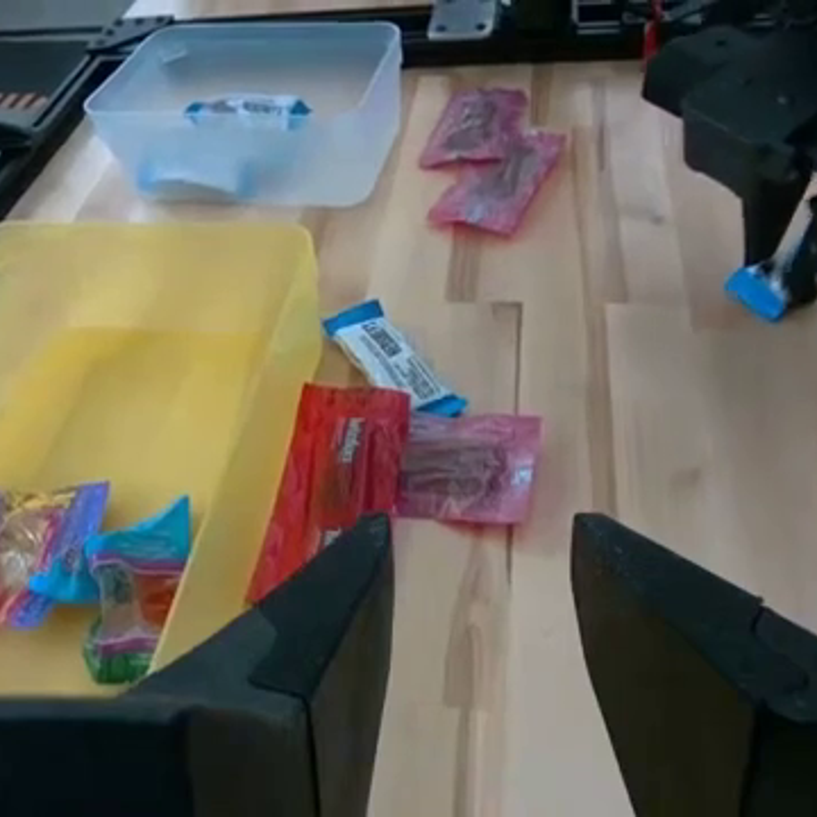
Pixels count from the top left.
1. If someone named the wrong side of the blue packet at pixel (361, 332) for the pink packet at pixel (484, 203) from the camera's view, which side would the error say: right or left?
left
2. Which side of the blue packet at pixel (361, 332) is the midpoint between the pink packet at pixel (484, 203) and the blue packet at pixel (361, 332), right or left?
right
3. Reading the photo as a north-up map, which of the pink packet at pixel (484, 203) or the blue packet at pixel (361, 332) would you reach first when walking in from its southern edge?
the blue packet
